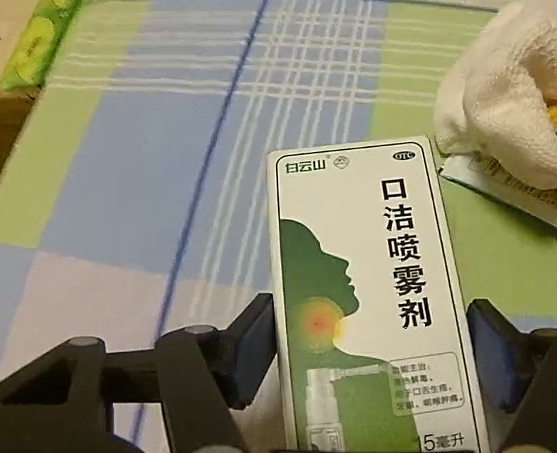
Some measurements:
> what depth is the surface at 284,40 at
~26.9 centimeters
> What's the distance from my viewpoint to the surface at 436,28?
~25.5 centimeters
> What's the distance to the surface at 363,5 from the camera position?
~27.1 centimeters
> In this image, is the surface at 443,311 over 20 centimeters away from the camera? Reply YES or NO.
NO
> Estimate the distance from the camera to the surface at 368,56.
~25.4 centimeters
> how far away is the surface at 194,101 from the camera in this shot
~26.0 centimeters
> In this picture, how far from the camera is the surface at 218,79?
~26.4 centimeters
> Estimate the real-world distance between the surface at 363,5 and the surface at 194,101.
~10.7 centimeters
